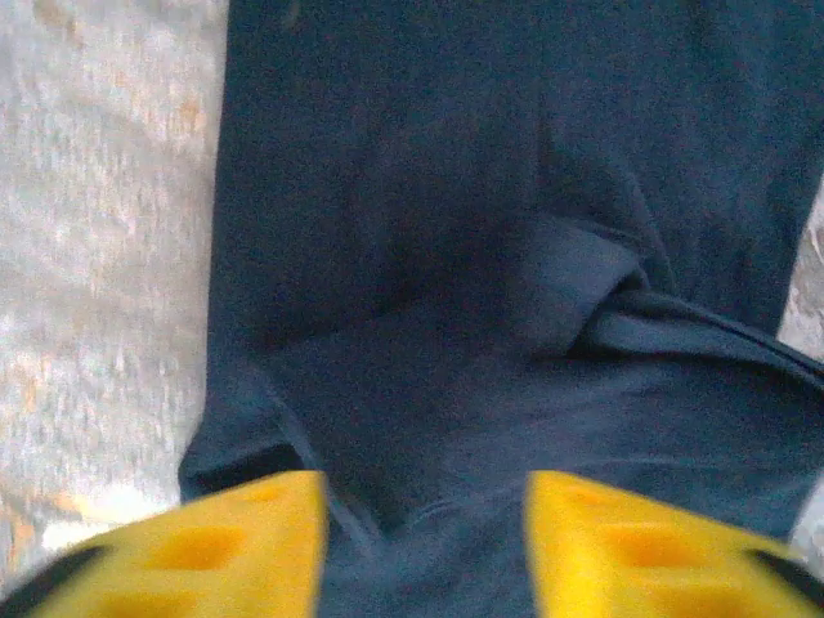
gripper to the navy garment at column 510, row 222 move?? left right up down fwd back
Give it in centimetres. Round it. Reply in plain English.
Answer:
About 3 cm right, 2 cm up and 10 cm forward.
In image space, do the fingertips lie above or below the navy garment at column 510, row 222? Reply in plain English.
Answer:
The fingertips appear below the navy garment at column 510, row 222 in the image.
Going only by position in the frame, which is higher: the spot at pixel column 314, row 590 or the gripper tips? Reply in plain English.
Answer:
In the frame, the gripper tips appear higher than the spot at pixel column 314, row 590.
